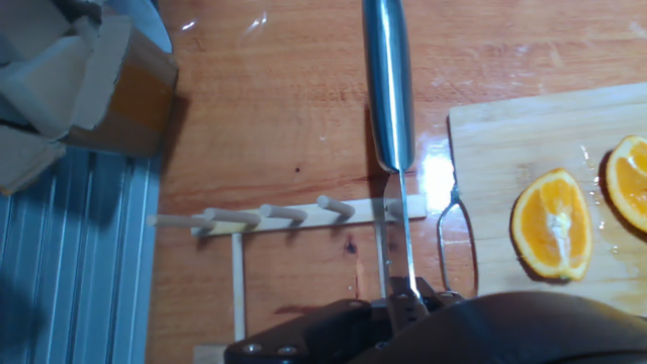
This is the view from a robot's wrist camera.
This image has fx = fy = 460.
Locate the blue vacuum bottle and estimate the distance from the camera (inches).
No blue vacuum bottle in view, so I can't say.
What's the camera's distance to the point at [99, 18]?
15.2 in
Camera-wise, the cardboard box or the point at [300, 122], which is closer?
the cardboard box
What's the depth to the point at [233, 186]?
17.1 in
